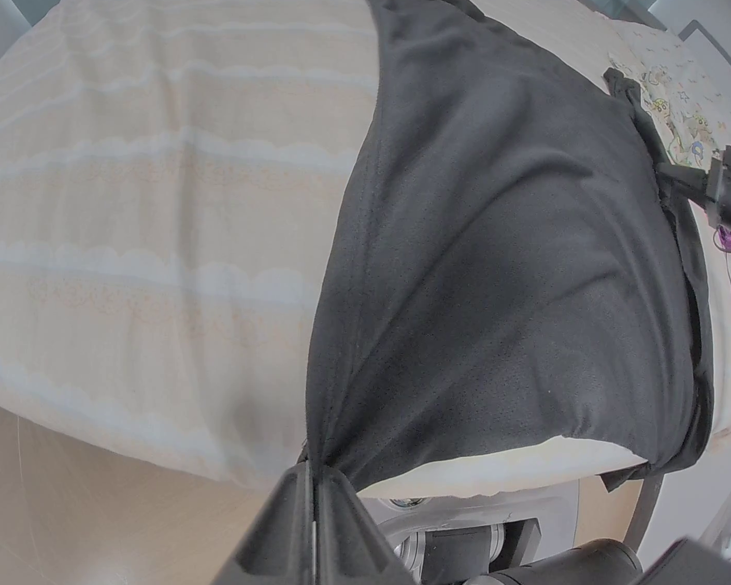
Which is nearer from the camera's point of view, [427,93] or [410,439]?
[410,439]

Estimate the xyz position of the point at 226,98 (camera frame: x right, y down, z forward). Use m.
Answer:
(-0.080, -0.125, 0.137)

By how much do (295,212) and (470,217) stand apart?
0.09 meters

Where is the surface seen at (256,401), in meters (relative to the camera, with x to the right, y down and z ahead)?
(-0.045, 0.046, 0.101)

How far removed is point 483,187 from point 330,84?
0.376 ft

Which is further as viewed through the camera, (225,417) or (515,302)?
(515,302)

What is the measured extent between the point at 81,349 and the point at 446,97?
253 millimetres

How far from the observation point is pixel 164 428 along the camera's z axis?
92mm

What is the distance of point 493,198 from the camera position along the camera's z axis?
0.459 ft

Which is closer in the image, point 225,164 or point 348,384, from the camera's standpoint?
point 348,384

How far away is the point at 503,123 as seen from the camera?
15.2 cm

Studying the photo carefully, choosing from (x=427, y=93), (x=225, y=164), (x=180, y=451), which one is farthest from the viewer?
(x=427, y=93)

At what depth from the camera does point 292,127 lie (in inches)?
5.50

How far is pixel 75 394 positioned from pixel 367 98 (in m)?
0.24

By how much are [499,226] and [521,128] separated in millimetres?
81

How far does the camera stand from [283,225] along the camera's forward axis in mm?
123

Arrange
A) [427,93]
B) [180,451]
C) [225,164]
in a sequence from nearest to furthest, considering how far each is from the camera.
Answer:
[180,451] → [225,164] → [427,93]

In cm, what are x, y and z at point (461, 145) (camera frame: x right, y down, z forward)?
(5.5, -8.1, 14.2)

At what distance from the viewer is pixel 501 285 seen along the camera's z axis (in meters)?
0.13

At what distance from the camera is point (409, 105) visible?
5.68 inches

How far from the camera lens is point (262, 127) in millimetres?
136

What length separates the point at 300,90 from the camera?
0.489ft

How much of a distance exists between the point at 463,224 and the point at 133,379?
177mm
